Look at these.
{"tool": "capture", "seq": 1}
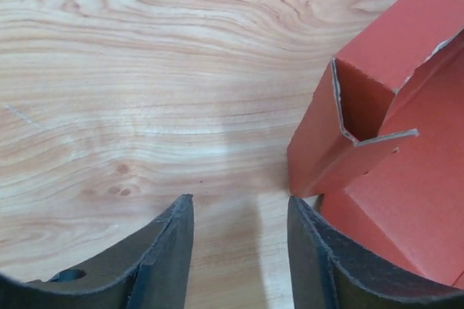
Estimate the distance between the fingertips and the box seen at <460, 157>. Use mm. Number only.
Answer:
123
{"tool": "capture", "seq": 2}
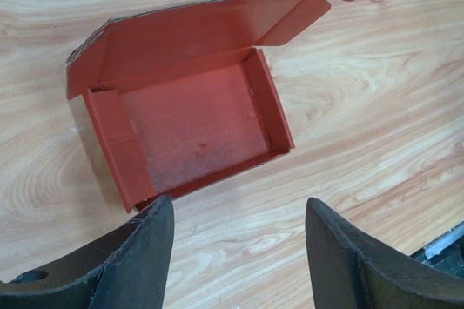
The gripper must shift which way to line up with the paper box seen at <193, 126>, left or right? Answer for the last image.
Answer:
left
